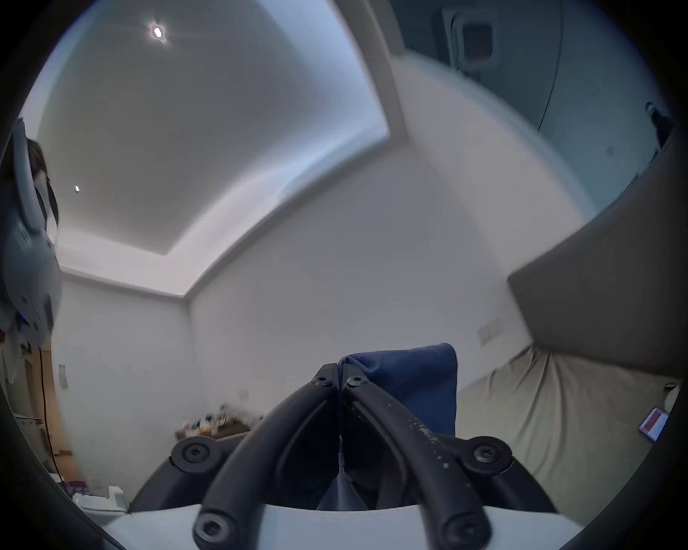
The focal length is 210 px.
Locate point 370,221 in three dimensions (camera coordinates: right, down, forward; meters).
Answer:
(0.206, -0.417, 1.594)

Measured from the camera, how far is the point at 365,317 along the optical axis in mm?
1463

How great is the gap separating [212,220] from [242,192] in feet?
1.631

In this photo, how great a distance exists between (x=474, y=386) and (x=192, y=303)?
3224 mm

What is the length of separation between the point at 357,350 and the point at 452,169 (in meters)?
1.442

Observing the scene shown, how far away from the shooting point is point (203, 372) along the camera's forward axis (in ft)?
6.759

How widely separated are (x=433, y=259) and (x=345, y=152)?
49.21 inches

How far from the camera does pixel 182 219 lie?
171.6cm

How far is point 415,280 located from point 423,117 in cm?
113.5

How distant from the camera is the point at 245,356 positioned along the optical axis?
71.71 inches

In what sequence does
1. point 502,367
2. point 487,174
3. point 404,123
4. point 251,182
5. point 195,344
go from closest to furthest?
point 487,174
point 502,367
point 404,123
point 251,182
point 195,344

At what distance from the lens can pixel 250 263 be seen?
202.1 cm

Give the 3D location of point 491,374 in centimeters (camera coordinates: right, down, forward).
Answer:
(94.3, 63.4, 101.5)

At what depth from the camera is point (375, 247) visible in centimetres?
153.7

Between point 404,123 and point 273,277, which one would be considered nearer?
point 404,123

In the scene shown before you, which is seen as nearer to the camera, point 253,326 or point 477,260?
point 477,260

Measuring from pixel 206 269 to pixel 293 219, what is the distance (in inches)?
48.93

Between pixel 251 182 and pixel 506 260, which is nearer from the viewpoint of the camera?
pixel 506 260

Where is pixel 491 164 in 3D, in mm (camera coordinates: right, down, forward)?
(713, -534, 750)

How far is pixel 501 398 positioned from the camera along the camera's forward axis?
696 mm

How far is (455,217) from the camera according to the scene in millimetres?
1340

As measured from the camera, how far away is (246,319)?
1900 millimetres

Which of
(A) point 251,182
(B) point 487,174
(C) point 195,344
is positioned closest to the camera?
(B) point 487,174
